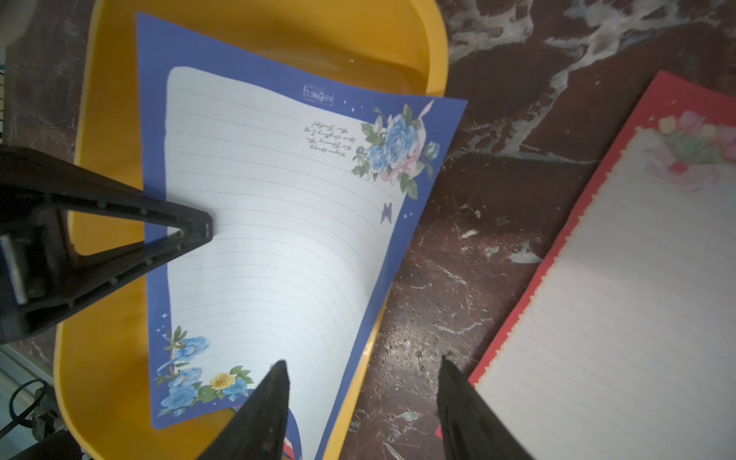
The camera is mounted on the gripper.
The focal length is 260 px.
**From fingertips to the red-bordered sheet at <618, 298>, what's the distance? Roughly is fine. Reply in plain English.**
Straight-line range from the fingertips to the red-bordered sheet at <618, 298>: 16 cm.

